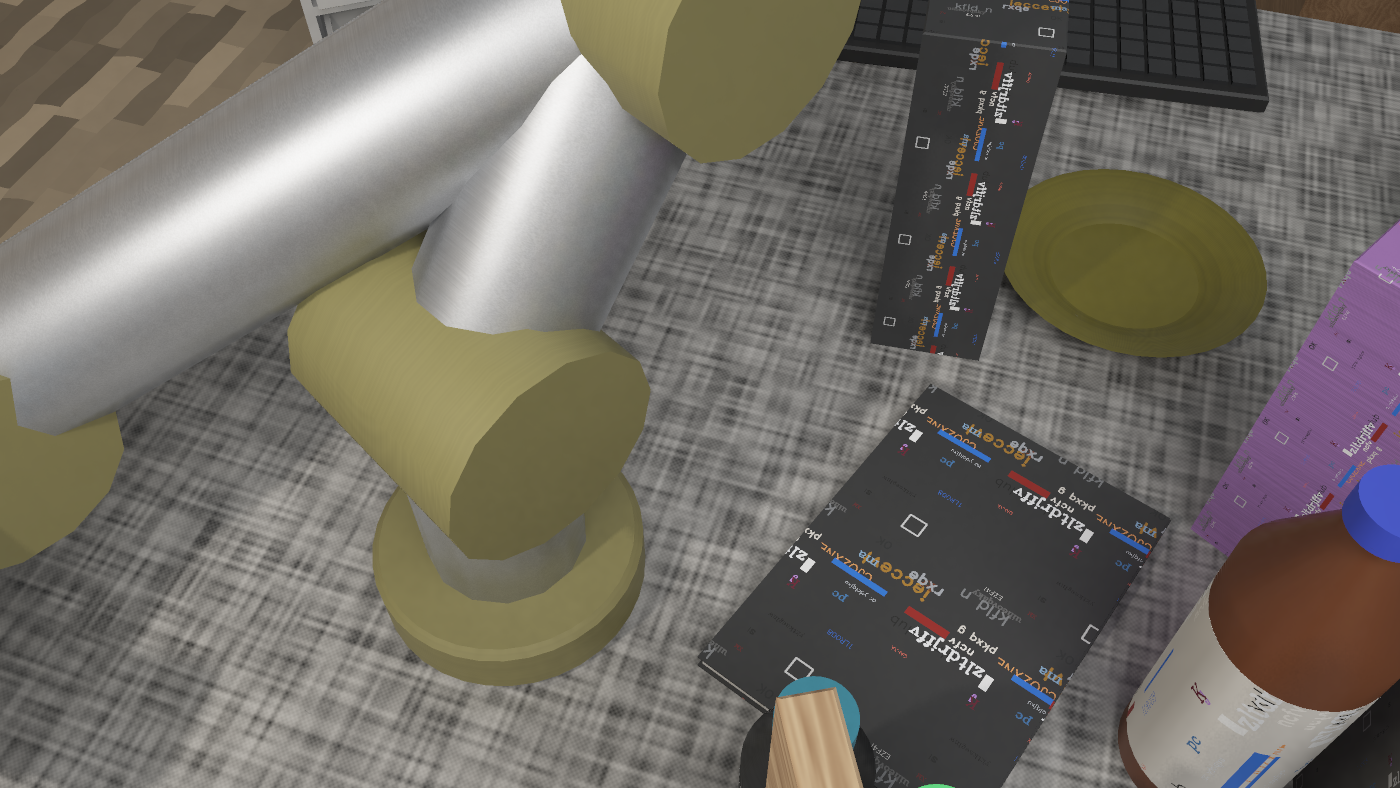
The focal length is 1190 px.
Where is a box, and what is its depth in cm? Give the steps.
Position in the image: (966, 168)
Edges: (901, 160), (1029, 182)
Apparent size = sqrt((1029 - 901)^2 + (182 - 160)^2) = 130 px
Actual size: about 6.4 cm
Depth = focal length * actual size / apparent size = 1190 * 6.4 / 130 = 58.6 cm
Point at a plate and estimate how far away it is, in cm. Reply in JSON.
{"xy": [1135, 264], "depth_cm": 74.1}
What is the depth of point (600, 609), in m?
0.56
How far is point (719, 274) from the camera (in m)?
0.74
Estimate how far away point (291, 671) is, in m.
0.58
